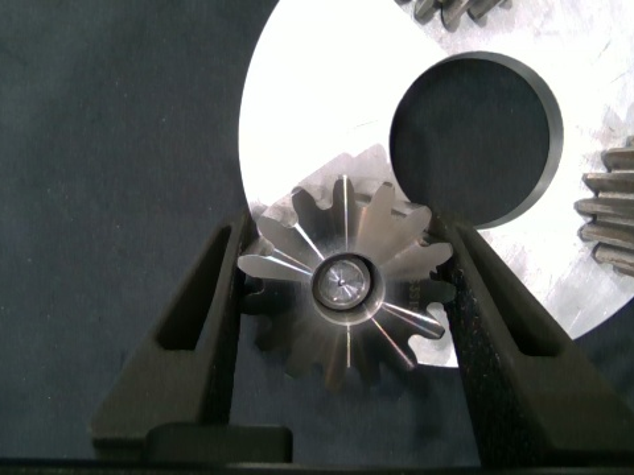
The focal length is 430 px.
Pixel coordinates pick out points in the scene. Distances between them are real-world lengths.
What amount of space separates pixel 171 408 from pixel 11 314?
0.10m

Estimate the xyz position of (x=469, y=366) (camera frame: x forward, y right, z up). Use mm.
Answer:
(92, 32, -27)

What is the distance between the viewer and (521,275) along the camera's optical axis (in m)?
0.13

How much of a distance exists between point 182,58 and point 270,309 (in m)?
0.08

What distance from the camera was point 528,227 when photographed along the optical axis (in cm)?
13.3

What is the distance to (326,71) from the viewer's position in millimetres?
119

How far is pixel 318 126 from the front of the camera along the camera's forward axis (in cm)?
12.1

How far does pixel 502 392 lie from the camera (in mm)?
77

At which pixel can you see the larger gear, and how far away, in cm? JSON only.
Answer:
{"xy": [342, 285], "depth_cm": 9.8}

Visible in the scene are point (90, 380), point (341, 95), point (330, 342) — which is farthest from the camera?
point (90, 380)

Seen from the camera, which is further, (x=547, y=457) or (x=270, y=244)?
(x=270, y=244)

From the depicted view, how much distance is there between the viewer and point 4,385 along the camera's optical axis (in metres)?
0.14

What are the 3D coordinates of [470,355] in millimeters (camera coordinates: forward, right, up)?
(91, 32, -25)

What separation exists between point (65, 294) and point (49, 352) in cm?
2.1

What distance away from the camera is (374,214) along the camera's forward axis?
9.7cm

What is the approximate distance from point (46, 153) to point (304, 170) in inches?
3.14

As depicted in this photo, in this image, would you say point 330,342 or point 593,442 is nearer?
point 593,442

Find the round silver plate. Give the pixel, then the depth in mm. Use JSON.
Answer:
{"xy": [317, 107], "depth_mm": 120}

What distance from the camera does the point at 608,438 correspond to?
64 mm
